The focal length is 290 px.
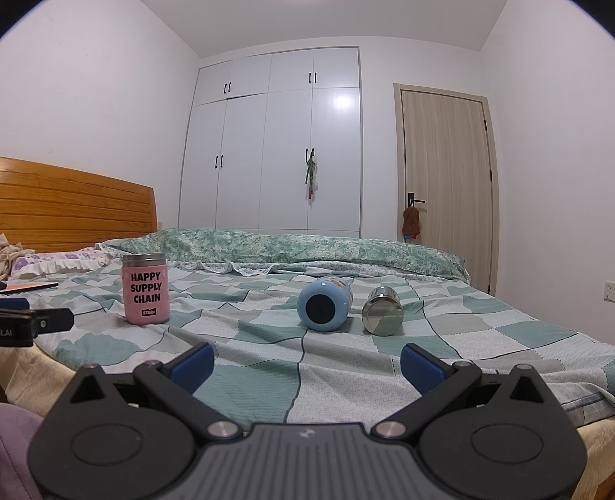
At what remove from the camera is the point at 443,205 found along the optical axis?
7.012ft

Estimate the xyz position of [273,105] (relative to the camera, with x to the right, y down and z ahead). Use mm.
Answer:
(-339, -1565, 2281)

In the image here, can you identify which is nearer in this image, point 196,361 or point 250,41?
point 196,361

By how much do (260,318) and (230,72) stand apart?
2921mm

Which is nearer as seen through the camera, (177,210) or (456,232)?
(456,232)

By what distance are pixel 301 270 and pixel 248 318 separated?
2.007 ft

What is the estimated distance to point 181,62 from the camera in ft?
6.781

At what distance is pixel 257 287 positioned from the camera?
781 mm

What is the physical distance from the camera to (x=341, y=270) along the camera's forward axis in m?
1.069

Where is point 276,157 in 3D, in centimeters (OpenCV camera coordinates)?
(-29.1, -103.4, 232.9)

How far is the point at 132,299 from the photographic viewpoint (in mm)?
381

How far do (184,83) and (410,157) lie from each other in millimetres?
2325

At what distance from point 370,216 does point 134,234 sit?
6.106 ft

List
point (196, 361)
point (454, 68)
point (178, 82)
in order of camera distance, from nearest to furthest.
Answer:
point (196, 361) < point (454, 68) < point (178, 82)

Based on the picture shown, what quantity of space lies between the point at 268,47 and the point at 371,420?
3221mm

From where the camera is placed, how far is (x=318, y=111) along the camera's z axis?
2224 mm

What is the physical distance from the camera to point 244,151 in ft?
7.783

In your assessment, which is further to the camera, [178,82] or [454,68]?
[178,82]

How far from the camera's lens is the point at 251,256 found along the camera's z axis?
1218 millimetres

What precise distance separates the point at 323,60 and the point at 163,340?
110.88 inches

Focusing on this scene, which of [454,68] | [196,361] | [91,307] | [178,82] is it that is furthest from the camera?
[178,82]

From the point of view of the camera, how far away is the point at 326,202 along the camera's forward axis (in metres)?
2.298

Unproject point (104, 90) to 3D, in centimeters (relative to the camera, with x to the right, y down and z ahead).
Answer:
(-147.2, -132.5, 131.4)
